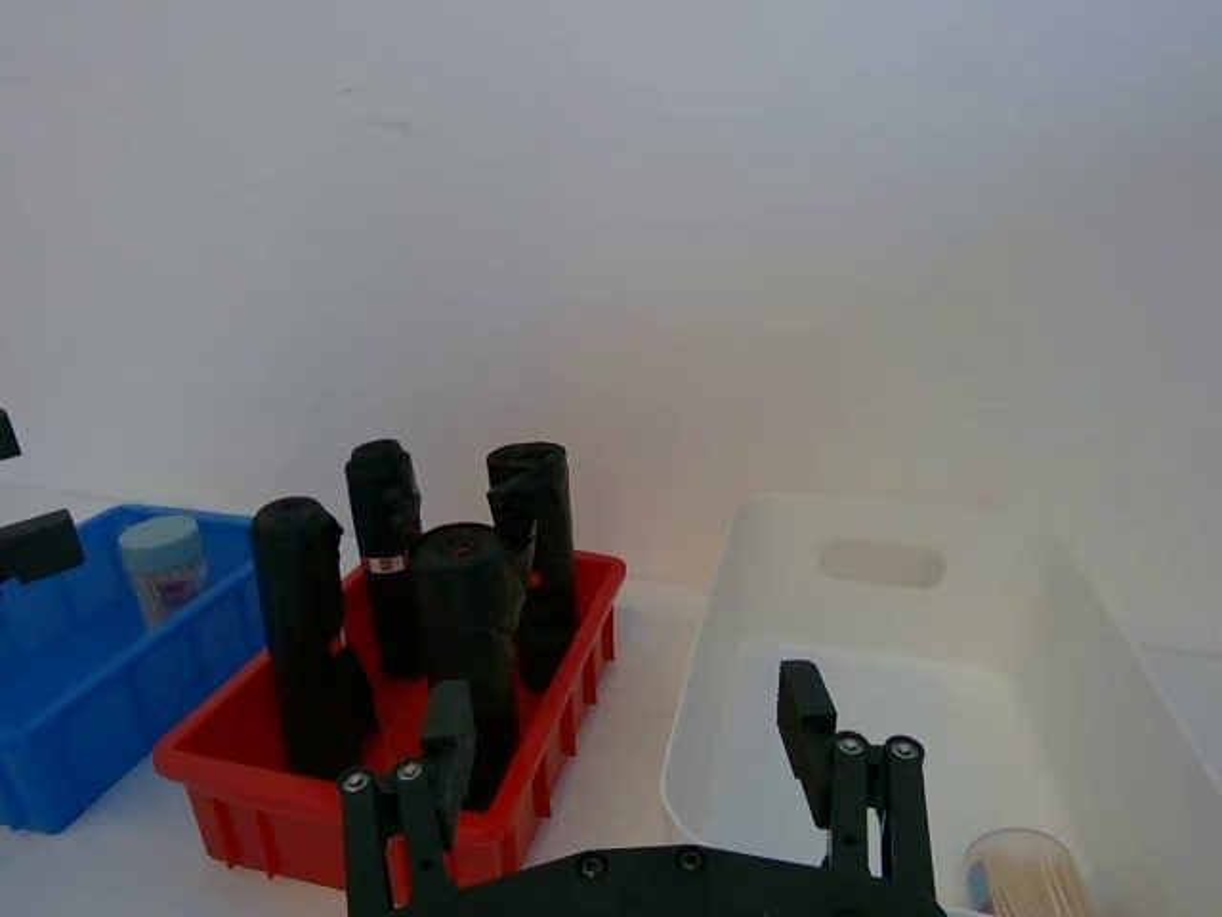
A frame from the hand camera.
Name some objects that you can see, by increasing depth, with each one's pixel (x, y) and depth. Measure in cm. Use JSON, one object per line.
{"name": "black cylindrical object", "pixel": [468, 595], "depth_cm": 32.7}
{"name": "red plastic basket", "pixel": [251, 810], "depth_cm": 34.3}
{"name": "blue plastic basket", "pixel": [86, 690], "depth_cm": 39.5}
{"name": "black cylindrical object", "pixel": [325, 705], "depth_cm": 39.9}
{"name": "black cylindrical object", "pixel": [529, 503], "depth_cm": 43.1}
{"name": "black cylindrical object", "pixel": [384, 497], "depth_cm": 45.0}
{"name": "white plastic bin", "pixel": [978, 637], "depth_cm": 49.0}
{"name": "light blue lidded container", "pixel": [163, 556], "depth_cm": 51.9}

